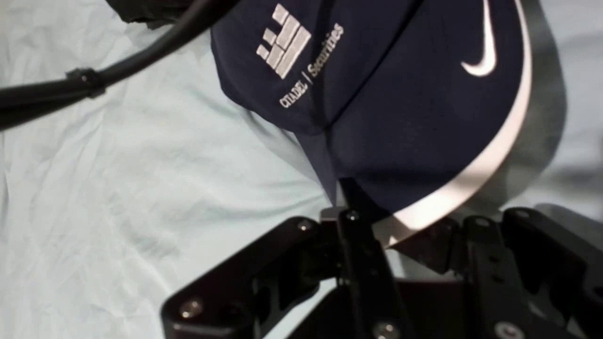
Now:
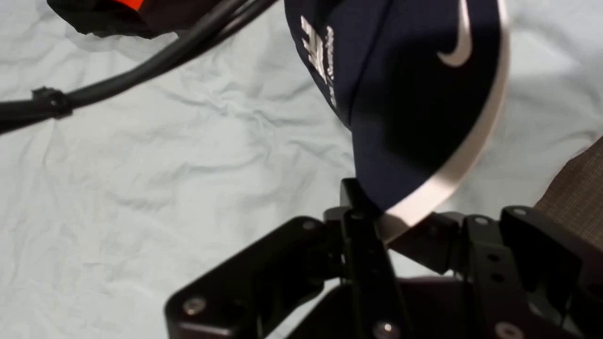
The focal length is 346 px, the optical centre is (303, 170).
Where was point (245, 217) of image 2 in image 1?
hidden
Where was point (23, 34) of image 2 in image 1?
[99, 34]
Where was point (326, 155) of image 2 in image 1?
hidden
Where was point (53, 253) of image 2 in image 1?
[74, 281]
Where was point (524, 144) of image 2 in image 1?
out of view
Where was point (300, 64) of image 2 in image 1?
hidden
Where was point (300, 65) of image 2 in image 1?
hidden
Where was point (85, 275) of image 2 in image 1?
[91, 321]
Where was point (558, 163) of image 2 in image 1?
out of view
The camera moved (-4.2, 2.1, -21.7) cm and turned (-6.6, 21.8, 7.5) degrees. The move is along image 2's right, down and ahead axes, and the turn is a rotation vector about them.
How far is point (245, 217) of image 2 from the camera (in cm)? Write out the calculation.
In image 1: hidden, so can't triangulate
Estimated depth: about 46.6 cm
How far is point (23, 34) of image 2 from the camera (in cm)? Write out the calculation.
In image 1: (99, 34)
Lens distortion: small
Corrected for the turn = (99, 34) rotated by (6.6, -21.8, -7.5) degrees = (-205, -34)
Shift in x = -205 - 23 = -228 px
Pixels from centre = -205 - 303 = -508 px
Depth = (focal length * move right - pixels from centre * move ahead) / shift = (346 * (-4.2) - (-508) * (-21.7)) / (-228) = (-1453.2 - 11023.6) / (-228) = -12476.8 / (-228) = 54.7 cm
